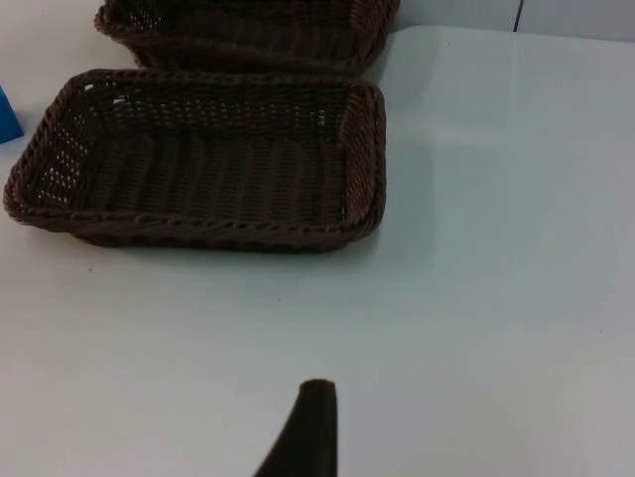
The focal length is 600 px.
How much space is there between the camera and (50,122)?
524 millimetres

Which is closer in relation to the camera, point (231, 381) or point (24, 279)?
point (231, 381)

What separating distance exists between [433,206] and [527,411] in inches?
7.82

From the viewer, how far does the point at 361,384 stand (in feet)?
1.399

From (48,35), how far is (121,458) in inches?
21.72

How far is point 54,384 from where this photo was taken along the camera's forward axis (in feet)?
1.420

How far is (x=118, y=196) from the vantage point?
0.532 metres

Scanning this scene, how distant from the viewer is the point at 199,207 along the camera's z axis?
52.4cm

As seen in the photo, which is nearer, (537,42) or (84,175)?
(84,175)

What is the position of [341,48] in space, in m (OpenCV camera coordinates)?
(0.028, -0.230, 0.672)

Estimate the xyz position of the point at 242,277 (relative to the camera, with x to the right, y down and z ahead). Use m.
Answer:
(-0.060, 0.018, 0.490)

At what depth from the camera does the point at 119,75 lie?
566mm

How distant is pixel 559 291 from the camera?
18.64 inches

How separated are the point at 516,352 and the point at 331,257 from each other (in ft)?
0.526

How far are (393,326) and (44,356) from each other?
259 millimetres

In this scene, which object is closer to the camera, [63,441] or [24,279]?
[63,441]

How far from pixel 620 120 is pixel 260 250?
38.6 centimetres

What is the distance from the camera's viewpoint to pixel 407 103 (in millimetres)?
631

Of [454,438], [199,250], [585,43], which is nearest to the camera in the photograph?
[454,438]

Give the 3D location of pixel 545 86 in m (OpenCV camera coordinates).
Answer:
(0.241, -0.178, 0.643)

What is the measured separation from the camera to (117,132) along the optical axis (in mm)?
582

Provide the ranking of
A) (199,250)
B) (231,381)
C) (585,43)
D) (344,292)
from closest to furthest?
1. (231,381)
2. (344,292)
3. (199,250)
4. (585,43)

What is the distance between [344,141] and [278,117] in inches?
2.62
